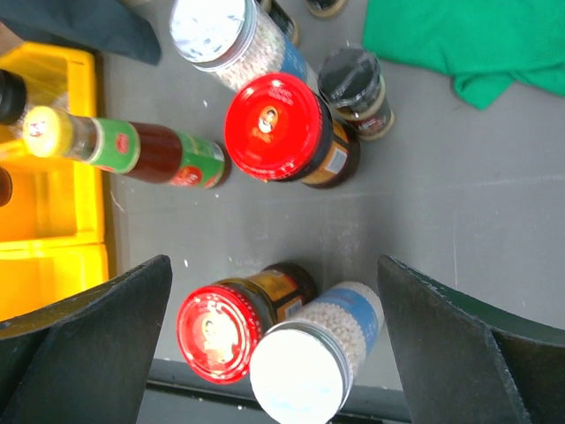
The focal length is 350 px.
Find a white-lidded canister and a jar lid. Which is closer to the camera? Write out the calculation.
White-lidded canister: pixel (305, 366), depth ≈ 19.0 cm
Jar lid: pixel (274, 121), depth ≈ 21.2 cm
Comparison: 19.0 < 21.2
Closer to the camera: white-lidded canister
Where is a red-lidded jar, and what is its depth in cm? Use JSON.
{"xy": [224, 317], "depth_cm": 22.6}
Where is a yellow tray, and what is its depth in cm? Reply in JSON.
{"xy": [38, 278], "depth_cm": 51.2}
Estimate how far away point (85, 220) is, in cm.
42.0
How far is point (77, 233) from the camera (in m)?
0.414
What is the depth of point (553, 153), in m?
0.264
